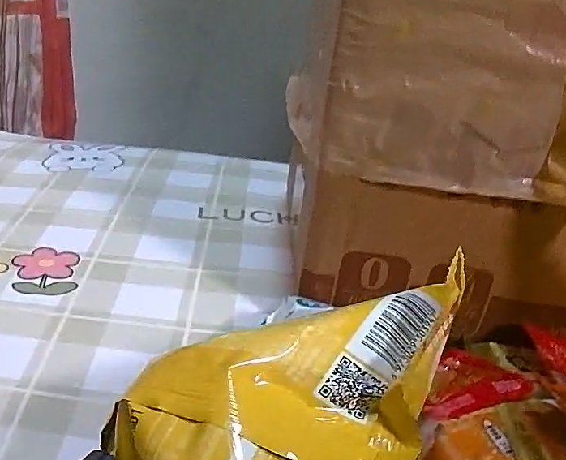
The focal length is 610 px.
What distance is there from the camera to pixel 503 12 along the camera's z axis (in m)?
0.23

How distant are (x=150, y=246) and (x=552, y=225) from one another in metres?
0.23

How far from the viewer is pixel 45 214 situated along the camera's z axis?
39.6cm

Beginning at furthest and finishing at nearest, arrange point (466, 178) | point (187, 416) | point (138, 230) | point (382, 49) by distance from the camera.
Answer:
point (138, 230) → point (466, 178) → point (382, 49) → point (187, 416)

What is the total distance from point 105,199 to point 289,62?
3.963 ft

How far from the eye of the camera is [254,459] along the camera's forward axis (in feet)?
0.39

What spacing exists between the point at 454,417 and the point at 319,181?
11.8cm

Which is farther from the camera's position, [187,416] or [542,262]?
[542,262]

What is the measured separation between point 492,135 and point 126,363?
0.20 metres

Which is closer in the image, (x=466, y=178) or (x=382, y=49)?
(x=382, y=49)

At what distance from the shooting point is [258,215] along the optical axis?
17.06 inches

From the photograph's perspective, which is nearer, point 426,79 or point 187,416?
point 187,416

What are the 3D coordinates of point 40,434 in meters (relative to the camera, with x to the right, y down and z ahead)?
(-0.098, 0.081, 0.221)

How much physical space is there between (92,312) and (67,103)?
604 millimetres

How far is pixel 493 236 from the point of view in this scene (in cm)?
28.2

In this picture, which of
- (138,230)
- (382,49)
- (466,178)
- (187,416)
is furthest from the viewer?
(138,230)

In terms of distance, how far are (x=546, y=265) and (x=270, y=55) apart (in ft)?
4.29

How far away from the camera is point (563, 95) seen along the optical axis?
0.25 metres

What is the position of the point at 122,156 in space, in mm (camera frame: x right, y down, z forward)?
(-138, -66, 514)

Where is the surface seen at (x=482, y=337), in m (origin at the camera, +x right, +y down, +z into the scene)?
(0.107, 0.055, 0.308)

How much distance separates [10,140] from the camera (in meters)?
0.54

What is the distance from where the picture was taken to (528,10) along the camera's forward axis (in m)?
0.23

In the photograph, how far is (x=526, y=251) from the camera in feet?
0.94
